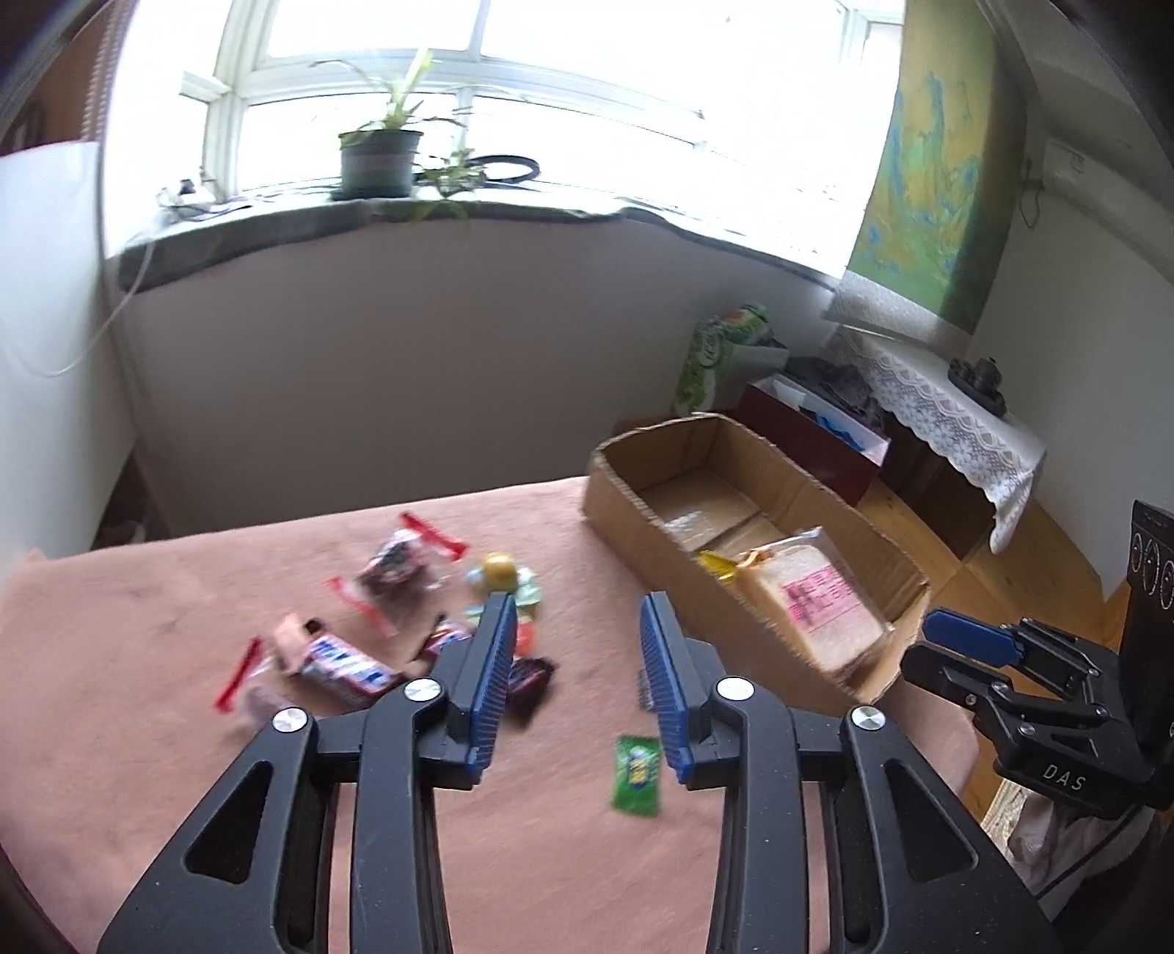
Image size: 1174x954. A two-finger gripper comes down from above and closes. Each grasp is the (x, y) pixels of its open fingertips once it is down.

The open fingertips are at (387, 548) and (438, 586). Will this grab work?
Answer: Yes

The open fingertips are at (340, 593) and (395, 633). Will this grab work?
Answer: No

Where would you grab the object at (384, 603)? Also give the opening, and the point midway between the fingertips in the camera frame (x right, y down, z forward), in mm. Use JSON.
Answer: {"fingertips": [[369, 550], [443, 604]], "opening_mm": 71, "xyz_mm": [-116, 58, 280]}

